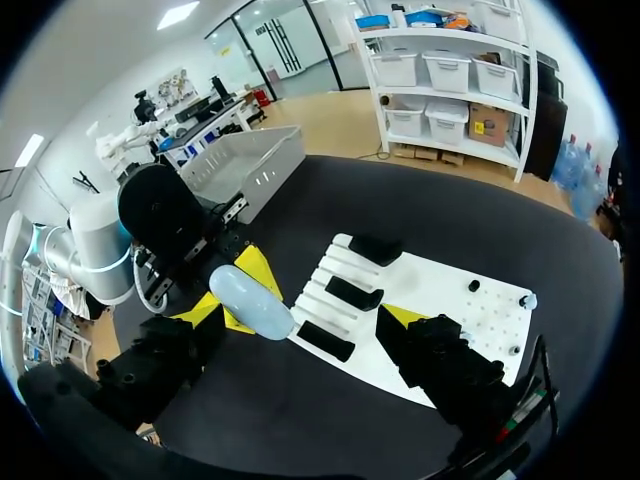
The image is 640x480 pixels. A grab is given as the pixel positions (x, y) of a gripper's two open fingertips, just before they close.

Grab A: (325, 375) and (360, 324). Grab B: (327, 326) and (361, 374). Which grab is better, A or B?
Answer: A

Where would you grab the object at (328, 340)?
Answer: [[319, 359], [338, 326]]

